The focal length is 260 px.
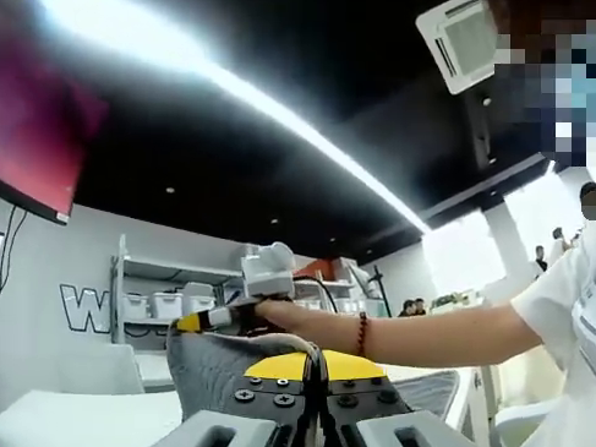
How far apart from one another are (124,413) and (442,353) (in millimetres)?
702

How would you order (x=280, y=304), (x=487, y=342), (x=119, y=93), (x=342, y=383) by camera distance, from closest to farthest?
(x=342, y=383)
(x=487, y=342)
(x=280, y=304)
(x=119, y=93)

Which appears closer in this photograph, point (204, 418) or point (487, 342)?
point (204, 418)

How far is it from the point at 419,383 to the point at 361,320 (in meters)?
0.288

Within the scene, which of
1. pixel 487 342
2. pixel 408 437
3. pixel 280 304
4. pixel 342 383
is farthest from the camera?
pixel 280 304

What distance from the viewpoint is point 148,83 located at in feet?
5.052

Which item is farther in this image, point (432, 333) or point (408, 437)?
point (432, 333)

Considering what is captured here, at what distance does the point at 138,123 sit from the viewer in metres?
1.816

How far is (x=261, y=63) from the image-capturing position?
5.446 ft

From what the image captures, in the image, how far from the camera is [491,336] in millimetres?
213

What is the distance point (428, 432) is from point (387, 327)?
0.813 feet

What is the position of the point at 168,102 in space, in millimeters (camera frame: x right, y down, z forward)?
(-1059, -989, 1748)

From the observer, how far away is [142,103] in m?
1.668

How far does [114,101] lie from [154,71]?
0.451 metres

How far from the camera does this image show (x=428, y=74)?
1875 mm

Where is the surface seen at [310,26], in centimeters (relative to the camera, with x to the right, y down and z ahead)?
(6.4, -140.1, 144.6)

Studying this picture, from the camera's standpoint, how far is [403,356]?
0.824 ft

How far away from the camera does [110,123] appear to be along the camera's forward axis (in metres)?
1.698

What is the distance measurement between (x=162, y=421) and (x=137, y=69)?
207.7 centimetres

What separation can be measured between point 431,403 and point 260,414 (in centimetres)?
39.2

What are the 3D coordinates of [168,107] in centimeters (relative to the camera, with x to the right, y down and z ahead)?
(-107.4, -96.3, 178.8)

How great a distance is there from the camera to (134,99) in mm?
1606

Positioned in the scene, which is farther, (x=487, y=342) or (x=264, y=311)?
(x=264, y=311)
